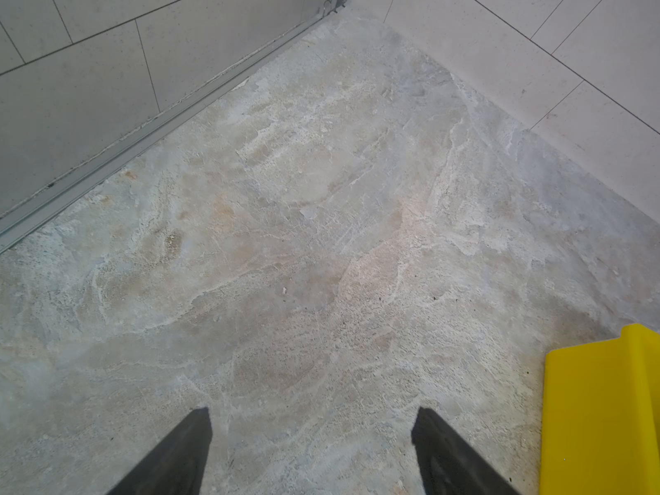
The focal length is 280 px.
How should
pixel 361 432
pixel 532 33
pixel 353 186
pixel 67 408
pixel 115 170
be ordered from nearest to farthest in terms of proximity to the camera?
pixel 67 408
pixel 361 432
pixel 115 170
pixel 353 186
pixel 532 33

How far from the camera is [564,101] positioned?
0.44 metres

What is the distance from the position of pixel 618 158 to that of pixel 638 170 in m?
0.03

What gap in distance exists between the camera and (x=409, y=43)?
45.2 centimetres

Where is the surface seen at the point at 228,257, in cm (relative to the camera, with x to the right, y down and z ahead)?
(-8.1, 0.8, 21.6)

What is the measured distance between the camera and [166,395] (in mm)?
166

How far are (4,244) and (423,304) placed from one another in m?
0.32

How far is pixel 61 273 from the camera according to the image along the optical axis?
0.573 ft

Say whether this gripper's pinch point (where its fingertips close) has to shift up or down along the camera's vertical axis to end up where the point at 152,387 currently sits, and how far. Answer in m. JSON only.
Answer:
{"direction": "down", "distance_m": 0.028}

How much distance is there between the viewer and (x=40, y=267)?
172mm

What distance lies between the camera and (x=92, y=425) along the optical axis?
149 mm

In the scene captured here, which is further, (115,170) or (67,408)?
(115,170)

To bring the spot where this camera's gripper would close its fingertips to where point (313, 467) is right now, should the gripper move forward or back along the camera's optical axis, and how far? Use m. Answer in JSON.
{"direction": "forward", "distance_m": 0.083}

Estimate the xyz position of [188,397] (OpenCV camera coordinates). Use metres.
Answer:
(-0.090, 0.090, 0.169)

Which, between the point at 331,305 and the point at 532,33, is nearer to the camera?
the point at 331,305

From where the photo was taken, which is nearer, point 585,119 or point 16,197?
point 16,197

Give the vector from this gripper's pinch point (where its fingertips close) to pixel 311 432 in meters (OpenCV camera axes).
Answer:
(-0.008, 0.064, 0.091)

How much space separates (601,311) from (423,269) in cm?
22.9

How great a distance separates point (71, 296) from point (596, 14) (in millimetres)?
624

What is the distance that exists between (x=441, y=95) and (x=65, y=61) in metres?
0.43

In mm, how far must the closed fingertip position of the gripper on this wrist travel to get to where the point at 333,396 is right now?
116

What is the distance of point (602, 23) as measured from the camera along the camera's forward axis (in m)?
0.38

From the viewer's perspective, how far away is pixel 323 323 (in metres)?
0.22

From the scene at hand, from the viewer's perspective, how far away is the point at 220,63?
1.088 ft

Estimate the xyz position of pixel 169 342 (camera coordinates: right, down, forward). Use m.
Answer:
(-0.108, 0.060, 0.178)

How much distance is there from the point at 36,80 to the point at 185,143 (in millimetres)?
100

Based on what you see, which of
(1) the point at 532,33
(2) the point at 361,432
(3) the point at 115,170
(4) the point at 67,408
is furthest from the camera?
(1) the point at 532,33
